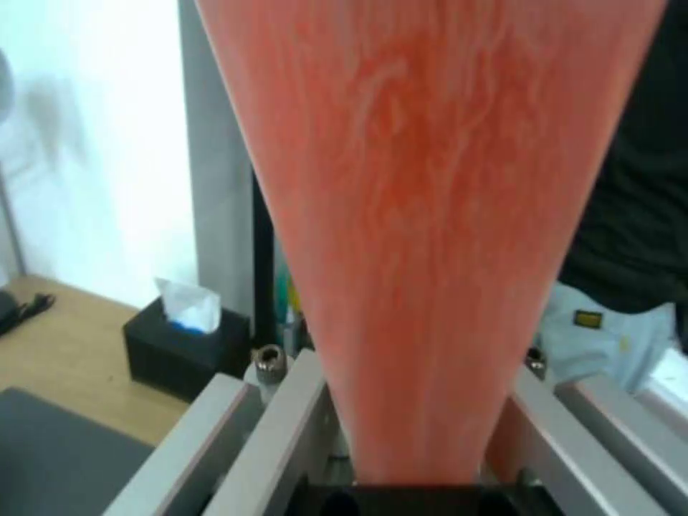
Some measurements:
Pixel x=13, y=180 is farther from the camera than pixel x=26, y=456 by 10.9 inches.
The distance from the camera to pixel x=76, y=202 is 31.0 inches.
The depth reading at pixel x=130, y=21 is 24.2 inches.
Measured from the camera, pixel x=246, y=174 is 33.3 inches away.
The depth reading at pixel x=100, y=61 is 25.9 inches.
